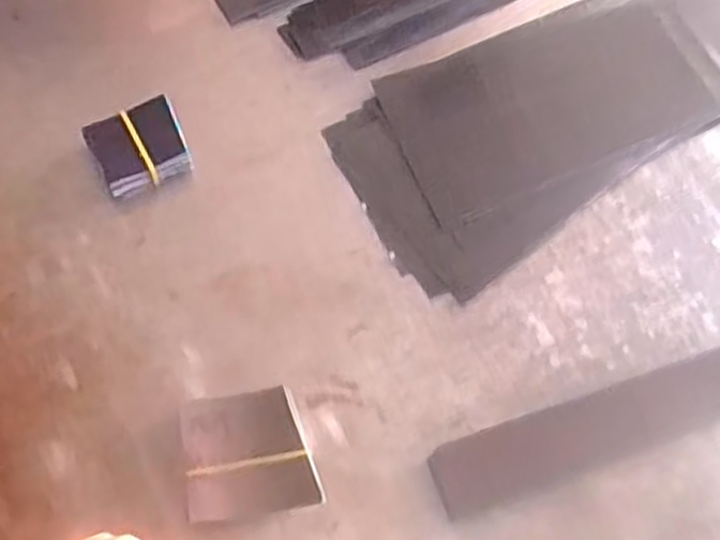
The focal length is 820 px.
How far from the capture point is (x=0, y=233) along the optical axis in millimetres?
682

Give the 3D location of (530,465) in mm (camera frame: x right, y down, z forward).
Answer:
(128, 147, 616)

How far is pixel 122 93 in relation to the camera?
763 mm

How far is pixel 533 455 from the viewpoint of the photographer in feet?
2.031

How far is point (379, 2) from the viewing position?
2.690ft

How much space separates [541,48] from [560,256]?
0.715 ft

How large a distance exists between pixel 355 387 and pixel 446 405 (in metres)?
0.072

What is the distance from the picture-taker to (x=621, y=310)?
2.243ft

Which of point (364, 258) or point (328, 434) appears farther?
point (364, 258)

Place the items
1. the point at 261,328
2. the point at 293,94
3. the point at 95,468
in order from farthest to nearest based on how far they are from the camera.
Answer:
the point at 293,94
the point at 261,328
the point at 95,468

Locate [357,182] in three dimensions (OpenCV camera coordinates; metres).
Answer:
(-0.002, -0.077, 0.725)

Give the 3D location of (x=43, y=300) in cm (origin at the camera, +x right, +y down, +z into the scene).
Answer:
(-25.3, 2.4, 65.4)

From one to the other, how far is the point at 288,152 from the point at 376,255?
131mm

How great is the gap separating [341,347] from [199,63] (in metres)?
0.318

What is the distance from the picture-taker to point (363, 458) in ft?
2.024

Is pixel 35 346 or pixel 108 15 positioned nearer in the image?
pixel 35 346

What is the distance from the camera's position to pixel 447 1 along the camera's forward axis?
2.711ft

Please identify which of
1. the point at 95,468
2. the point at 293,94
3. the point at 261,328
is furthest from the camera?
the point at 293,94

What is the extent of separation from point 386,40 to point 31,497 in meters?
0.507

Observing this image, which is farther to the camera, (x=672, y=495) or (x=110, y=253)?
(x=110, y=253)

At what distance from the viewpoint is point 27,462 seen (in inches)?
23.45

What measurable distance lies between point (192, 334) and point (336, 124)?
0.236 meters

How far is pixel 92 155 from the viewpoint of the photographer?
0.712 meters
